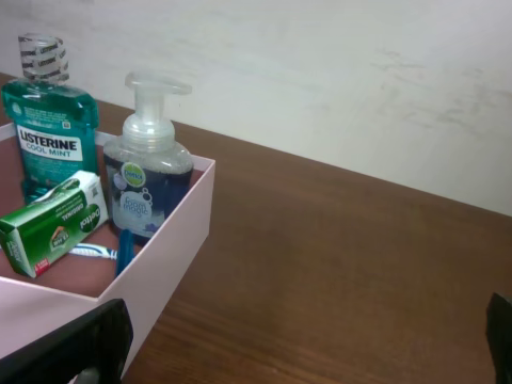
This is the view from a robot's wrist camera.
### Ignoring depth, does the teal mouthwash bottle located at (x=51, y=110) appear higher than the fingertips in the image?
yep

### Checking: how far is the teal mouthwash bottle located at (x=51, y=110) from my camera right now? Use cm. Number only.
30.0

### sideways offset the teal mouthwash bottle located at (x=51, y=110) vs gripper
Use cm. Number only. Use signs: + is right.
-21.6

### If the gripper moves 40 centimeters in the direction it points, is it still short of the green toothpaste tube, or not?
nope

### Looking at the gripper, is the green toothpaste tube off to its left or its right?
left

